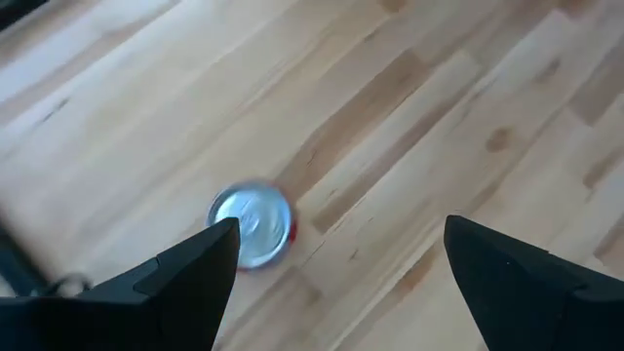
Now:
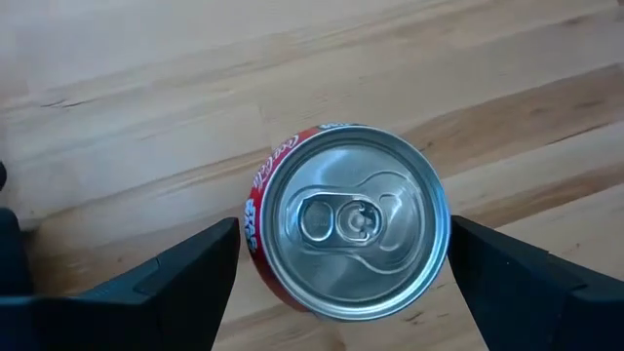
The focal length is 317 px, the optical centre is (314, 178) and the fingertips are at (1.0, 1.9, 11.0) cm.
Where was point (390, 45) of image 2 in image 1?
[267, 103]
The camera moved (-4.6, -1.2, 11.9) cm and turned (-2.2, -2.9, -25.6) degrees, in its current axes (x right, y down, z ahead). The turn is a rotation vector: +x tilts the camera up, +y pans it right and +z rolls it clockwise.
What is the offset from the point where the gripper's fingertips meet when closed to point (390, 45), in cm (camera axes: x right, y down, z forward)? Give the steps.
In image 1: (267, 103)
Lens distortion: small
With the camera's turn undone = (267, 103) rotated by (2.2, 2.9, 25.6) degrees = (322, 81)
Disparity in x = 322 - 390 = -68 px
Pixels from centre = 322 - 314 = 8 px
Depth = (focal length * move right - pixels from centre * move ahead) / disparity = (317 * (-4.6) - 8 * 11.9) / (-68) = (-1458.2 - 95.2) / (-68) = -1553.4 / (-68) = 22.8 cm
Right of the camera = (x - centre x) * depth / focal length = (390 - 314) * 22.8 / 317 = 5.5 cm
Down from the camera = (y - centre y) * depth / focal length = (45 - 178) * 22.8 / 317 = -9.6 cm
From the fingertips = (right, down, depth) - fingertips = (5.5, -9.6, 22.8) - (1.0, 1.9, 11.0) = (4.5, -11.5, 11.8) cm
Would the fingertips close on that exact spot? no
